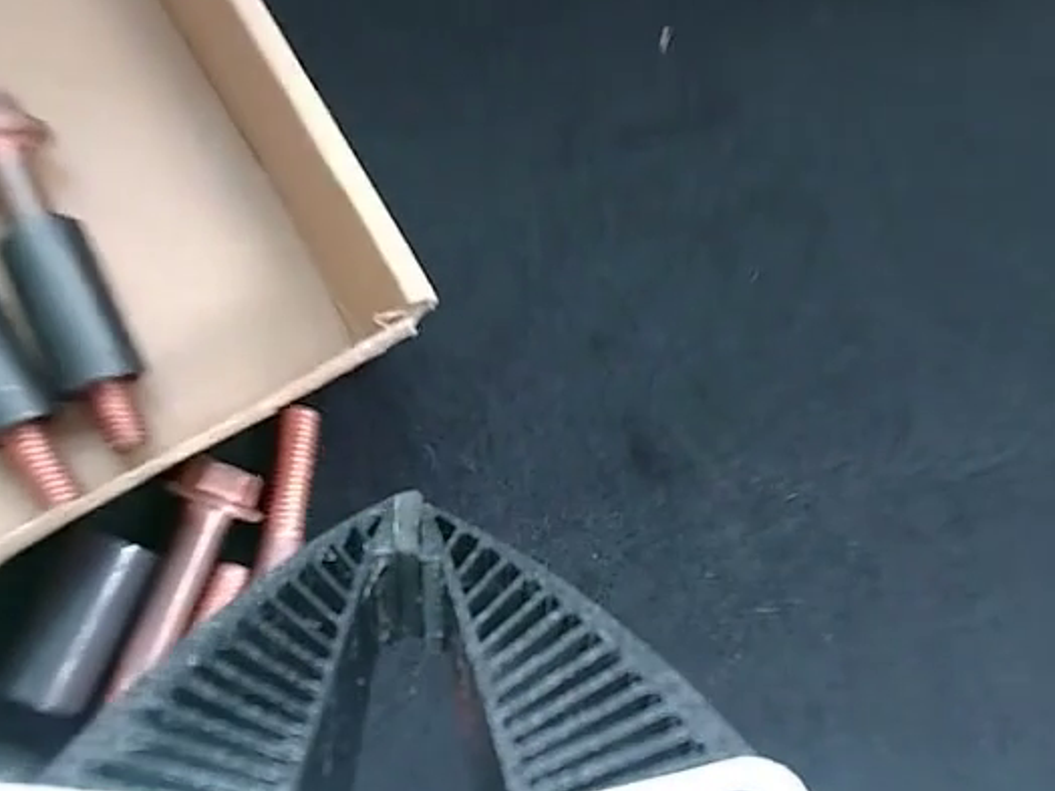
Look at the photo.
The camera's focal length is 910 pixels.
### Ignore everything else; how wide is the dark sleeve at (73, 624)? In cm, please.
1.5 cm

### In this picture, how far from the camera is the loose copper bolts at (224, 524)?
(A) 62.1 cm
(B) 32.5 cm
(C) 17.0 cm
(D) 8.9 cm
C

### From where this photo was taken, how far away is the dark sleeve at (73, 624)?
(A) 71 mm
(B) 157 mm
B

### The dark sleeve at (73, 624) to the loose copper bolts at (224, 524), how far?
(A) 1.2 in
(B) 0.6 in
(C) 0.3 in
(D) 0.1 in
A

